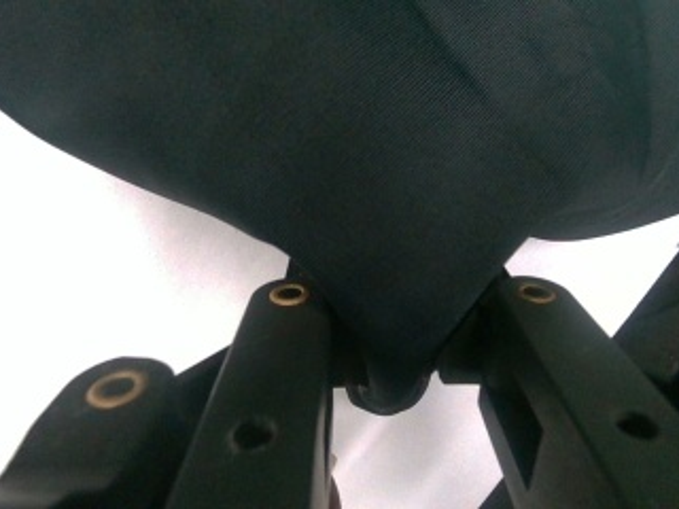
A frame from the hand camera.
Report the point-to-point distance between the white table at (49, 264) and point (590, 297). [millimeters]
135 mm
Say which is more distant from the camera: the white table at (49, 264) or point (529, 104).
the white table at (49, 264)
Please compute the straight-line distance between point (325, 291) and point (105, 94). [millimeters]
52 mm
